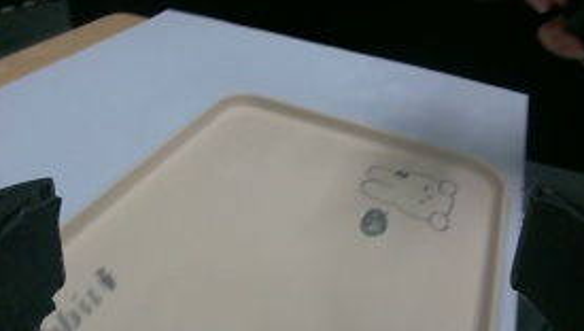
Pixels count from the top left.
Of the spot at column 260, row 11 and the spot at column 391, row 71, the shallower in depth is the spot at column 391, row 71.
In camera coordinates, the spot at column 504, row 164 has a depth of 43.8 cm.
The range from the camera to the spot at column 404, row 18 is 108.9 cm.
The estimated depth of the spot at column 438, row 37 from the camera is 108.2 cm.
